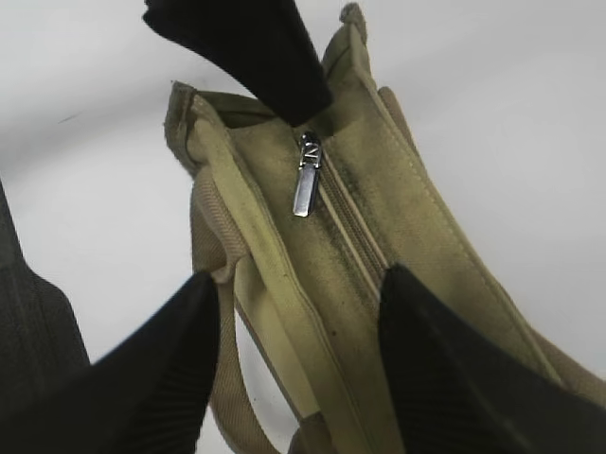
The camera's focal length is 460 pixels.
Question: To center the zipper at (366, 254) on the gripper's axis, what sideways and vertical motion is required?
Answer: Right: 30 mm, down: 26 mm

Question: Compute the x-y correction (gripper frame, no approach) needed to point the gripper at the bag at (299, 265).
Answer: Right: 1 mm, down: 32 mm

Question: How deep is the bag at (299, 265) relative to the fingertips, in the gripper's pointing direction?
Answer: 74 mm

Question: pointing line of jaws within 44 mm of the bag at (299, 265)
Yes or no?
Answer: Yes

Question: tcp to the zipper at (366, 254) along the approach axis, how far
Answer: 72 mm

